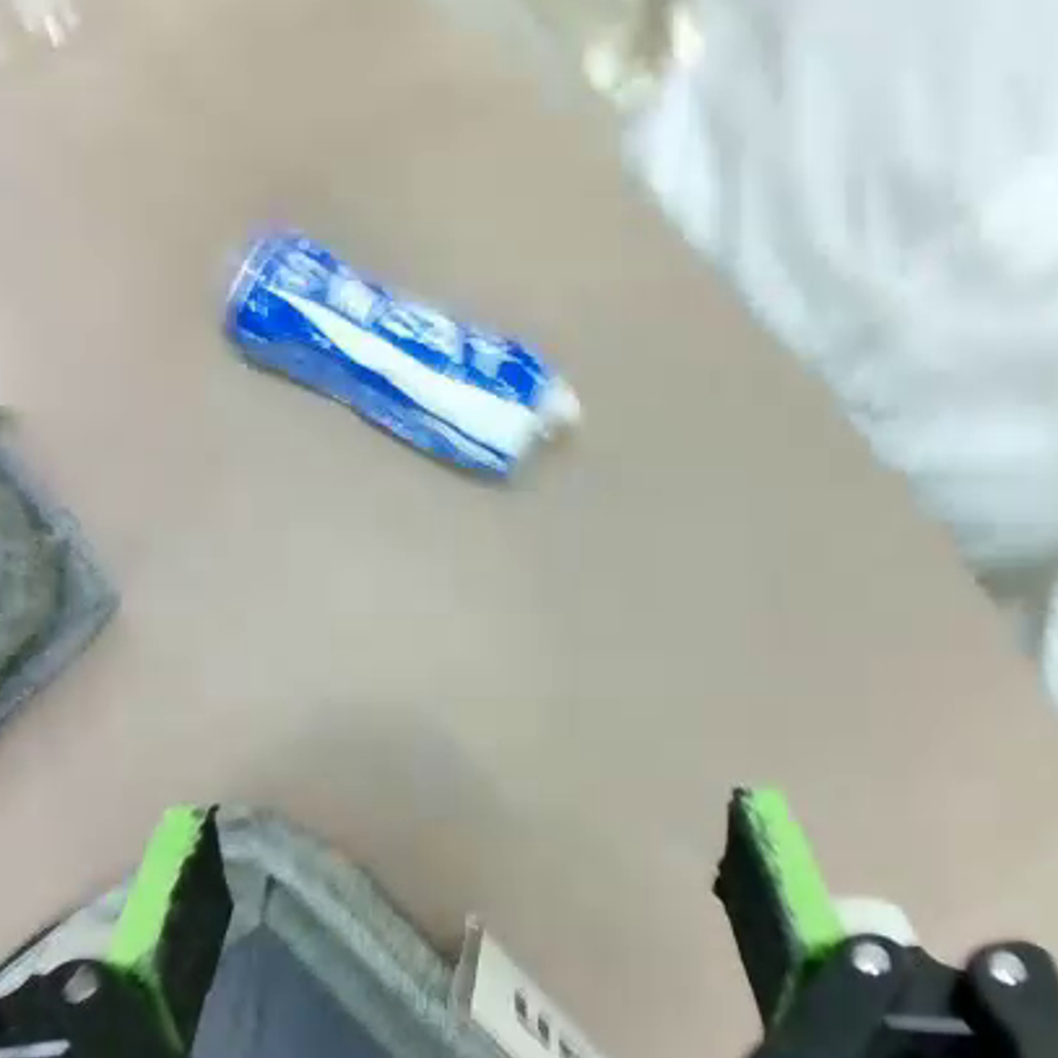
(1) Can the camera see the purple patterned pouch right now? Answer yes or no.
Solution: no
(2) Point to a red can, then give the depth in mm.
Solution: red can not visible
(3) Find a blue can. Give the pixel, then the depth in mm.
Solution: (396, 386), 351 mm
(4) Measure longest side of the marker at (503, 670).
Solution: no marker visible
